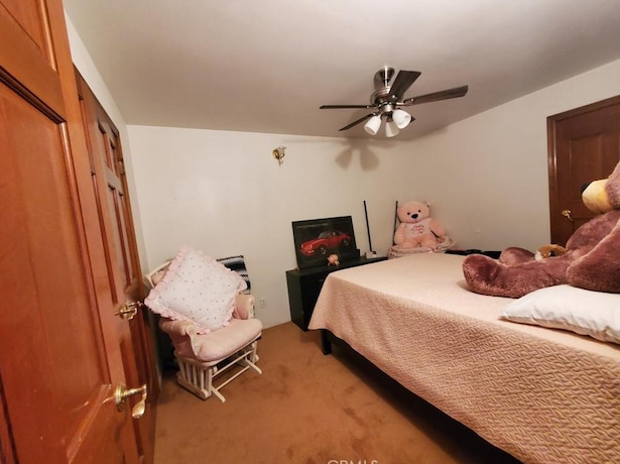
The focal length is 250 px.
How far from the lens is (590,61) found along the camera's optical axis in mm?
2023

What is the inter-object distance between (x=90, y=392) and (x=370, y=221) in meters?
3.62

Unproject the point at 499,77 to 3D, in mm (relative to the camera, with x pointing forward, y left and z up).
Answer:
(2163, -1623, 1325)

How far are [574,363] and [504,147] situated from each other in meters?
2.75

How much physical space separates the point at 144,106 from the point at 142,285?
56.8 inches

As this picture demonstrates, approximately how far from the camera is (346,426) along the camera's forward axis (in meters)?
1.55

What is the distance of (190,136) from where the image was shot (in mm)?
2675

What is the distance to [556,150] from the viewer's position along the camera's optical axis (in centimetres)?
246

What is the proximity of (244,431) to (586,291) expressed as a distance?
1895 millimetres

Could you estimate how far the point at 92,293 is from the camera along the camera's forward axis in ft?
2.08

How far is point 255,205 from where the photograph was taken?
301cm

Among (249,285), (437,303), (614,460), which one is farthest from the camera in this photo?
(249,285)

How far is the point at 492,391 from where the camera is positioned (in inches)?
41.9

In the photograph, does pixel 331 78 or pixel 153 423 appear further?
pixel 331 78

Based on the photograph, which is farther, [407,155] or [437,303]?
[407,155]

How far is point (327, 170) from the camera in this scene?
11.4ft

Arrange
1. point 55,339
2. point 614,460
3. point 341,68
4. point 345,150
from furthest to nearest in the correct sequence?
point 345,150, point 341,68, point 614,460, point 55,339

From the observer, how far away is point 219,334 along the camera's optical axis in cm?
193

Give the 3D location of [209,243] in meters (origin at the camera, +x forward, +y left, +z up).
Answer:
(2.79, 1.09, -0.12)

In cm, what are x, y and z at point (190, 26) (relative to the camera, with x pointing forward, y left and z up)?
(133, 62, 106)

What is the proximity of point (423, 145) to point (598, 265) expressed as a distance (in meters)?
3.16

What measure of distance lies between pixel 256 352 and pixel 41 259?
7.45 feet

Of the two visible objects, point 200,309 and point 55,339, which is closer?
point 55,339
